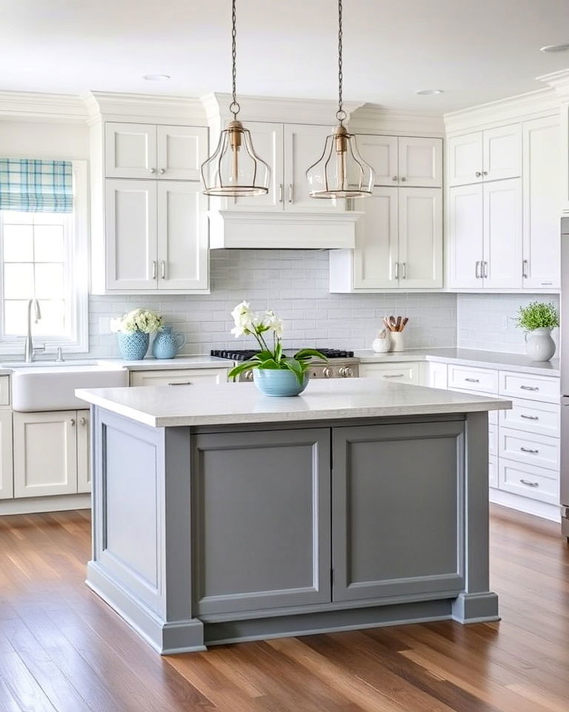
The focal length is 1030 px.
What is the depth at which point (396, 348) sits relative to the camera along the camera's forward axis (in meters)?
7.41

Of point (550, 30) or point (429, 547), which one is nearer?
point (429, 547)

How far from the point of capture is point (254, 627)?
12.9 ft

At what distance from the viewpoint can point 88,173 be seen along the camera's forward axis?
22.4ft

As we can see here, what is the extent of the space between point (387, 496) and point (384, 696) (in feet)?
3.03

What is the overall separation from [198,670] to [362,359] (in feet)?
11.9

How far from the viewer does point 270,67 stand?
570 centimetres

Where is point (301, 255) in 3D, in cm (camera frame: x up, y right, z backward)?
(72, 12, -734)

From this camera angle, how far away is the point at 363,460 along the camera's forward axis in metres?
4.03

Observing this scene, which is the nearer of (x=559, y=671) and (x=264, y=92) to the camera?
(x=559, y=671)

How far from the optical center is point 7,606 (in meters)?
4.34

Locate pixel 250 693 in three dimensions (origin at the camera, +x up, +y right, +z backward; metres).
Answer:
(-1.11, -0.11, -3.37)

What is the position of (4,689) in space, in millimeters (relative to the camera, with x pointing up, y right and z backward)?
(-1102, -928, -3400)

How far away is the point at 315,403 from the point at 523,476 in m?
2.55

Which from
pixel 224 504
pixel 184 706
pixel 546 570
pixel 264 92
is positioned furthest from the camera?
pixel 264 92

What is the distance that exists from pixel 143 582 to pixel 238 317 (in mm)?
1126

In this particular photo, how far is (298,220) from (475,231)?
4.08 ft

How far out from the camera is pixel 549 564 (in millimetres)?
4984

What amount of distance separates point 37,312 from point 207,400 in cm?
286

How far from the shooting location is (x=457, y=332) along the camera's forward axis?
7.84m

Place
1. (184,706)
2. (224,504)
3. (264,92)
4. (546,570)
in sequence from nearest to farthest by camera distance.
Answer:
(184,706) → (224,504) → (546,570) → (264,92)

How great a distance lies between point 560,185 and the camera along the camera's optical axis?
236 inches
